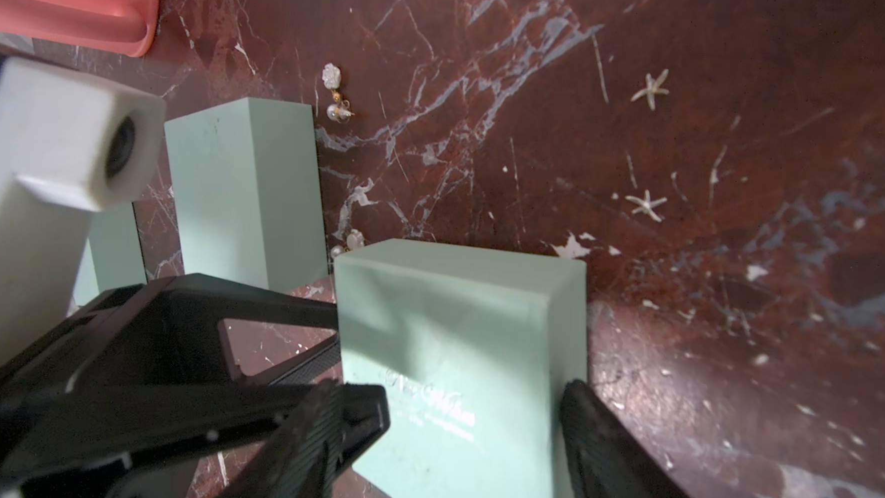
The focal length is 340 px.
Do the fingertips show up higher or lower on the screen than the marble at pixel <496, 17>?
lower
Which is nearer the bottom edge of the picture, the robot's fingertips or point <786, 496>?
point <786, 496>
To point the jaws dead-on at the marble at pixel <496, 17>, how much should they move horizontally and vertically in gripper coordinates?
right by 0.7 in and up by 3.5 in
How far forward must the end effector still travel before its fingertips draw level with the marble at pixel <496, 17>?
3.3 in
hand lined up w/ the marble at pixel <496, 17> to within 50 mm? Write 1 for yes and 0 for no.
0
